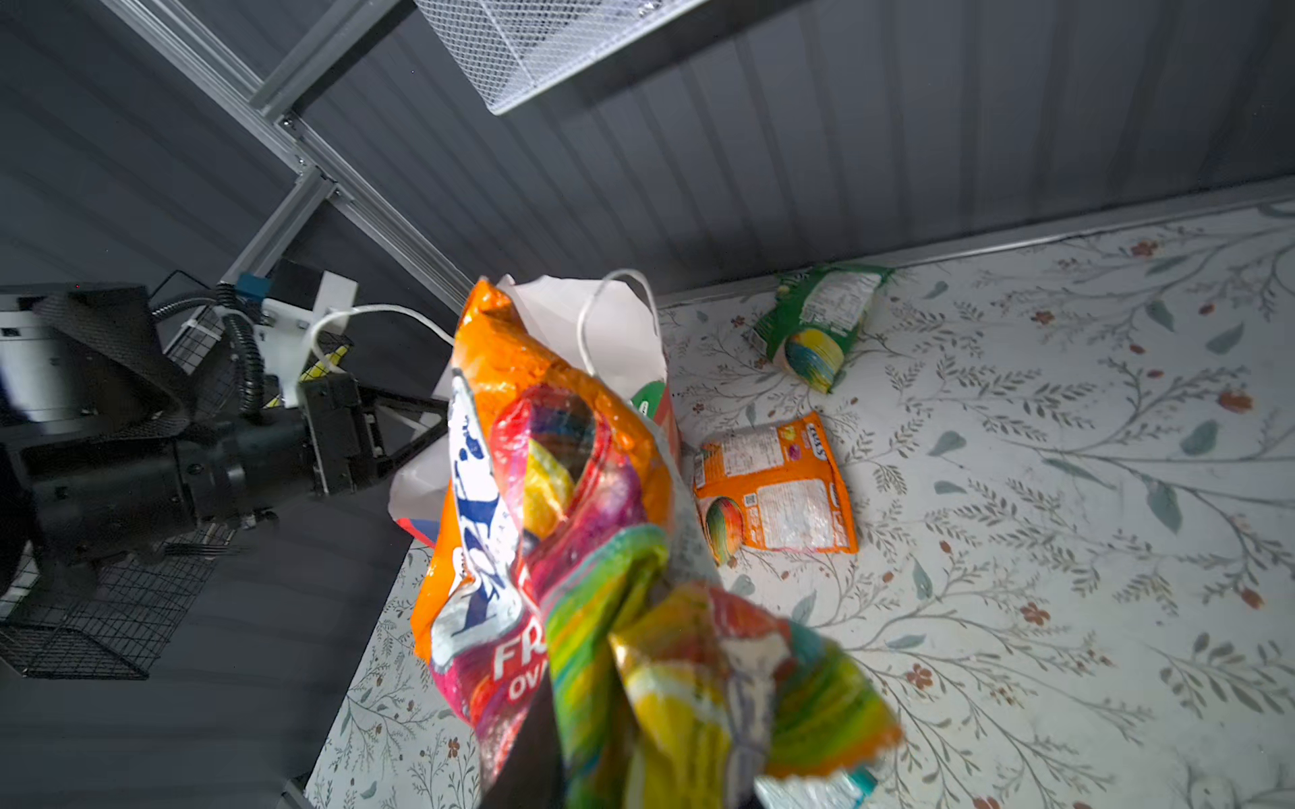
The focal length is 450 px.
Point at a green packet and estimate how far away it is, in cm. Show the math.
Position in the image: (807, 335)
Endpoints: (777, 289), (858, 332)
Size in pixels = √((858 - 777)² + (332 - 289)²) = 92 px
Actual size ≈ 10.3 cm
Distance from the camera = focal length · actual size / size in pixels = 450 · 10.3 / 92 = 50.4 cm
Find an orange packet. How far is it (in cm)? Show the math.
Position in the image: (771, 493)
Endpoints: (755, 426), (784, 549)
Size in pixels = √((784 - 755)² + (549 - 426)²) = 126 px
Actual size ≈ 12.3 cm
Distance from the camera = focal length · actual size / size in pixels = 450 · 12.3 / 126 = 43.9 cm
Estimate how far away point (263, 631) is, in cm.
60.2
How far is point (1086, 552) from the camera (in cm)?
33.1
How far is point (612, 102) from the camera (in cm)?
48.7
